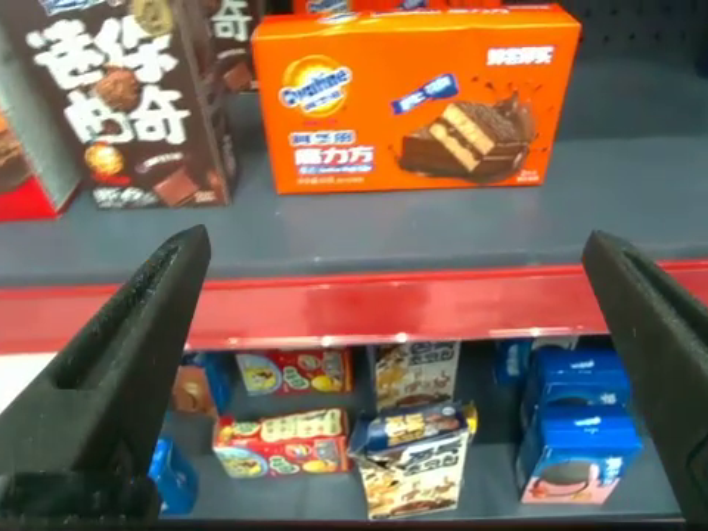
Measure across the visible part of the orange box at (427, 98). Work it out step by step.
Real size ≈ 17.1 cm
Endpoints: (262, 105), (564, 94)
Size in the image = √((564 − 262)² + (105 − 94)²) = 302 px
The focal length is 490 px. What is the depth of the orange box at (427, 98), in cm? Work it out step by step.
Distance = focal length × real size / size in the image = 490 × 17.1 / 302 = 27.7 cm
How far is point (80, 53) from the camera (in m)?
0.25
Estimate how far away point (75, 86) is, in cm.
26.1
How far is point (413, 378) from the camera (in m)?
0.61
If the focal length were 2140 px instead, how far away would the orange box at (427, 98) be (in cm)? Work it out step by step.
Distance = focal length × real size / size in the image = 2140 × 17.1 / 302 = 121.2 cm
